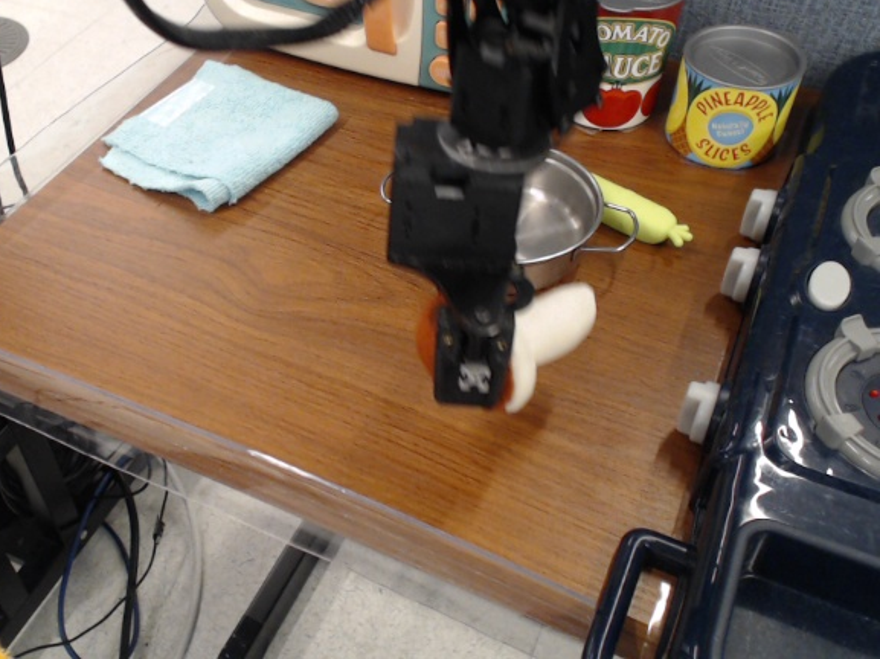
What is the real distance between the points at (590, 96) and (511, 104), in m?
0.037
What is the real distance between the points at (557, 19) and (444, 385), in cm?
15.1
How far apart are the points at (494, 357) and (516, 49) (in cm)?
11.2
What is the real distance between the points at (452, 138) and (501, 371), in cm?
9.0
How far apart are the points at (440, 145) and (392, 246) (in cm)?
4.2
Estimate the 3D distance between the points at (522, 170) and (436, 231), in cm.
4.0
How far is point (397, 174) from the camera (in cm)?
31.9
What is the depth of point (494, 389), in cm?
35.8
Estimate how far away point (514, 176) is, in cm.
31.2
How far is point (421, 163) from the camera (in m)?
0.316
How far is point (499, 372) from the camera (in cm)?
35.0
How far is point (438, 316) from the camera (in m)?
0.341
